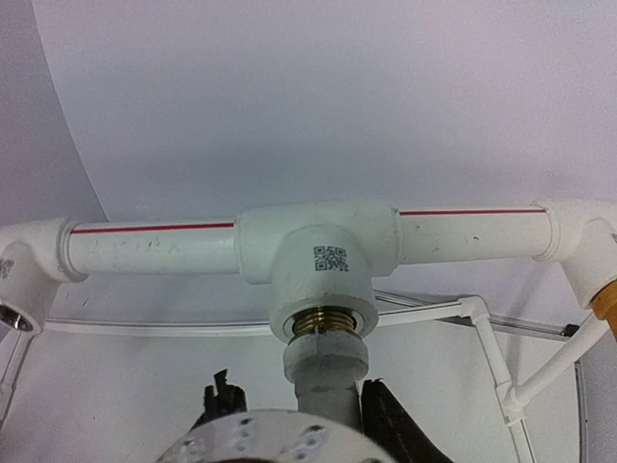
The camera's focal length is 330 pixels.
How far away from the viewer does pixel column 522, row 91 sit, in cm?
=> 30.5 cm.
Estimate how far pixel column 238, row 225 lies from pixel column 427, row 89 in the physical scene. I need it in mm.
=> About 326 mm apart.
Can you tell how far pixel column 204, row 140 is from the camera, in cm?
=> About 52.5 cm.
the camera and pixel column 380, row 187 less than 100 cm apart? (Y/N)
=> Y
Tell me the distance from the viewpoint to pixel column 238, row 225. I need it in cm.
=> 13.7 cm from the camera.
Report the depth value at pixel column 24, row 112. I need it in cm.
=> I'd estimate 51.6 cm.
